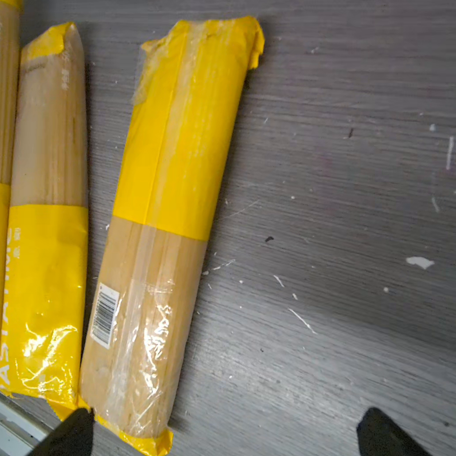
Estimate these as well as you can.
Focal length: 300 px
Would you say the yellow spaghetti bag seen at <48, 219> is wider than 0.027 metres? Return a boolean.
True
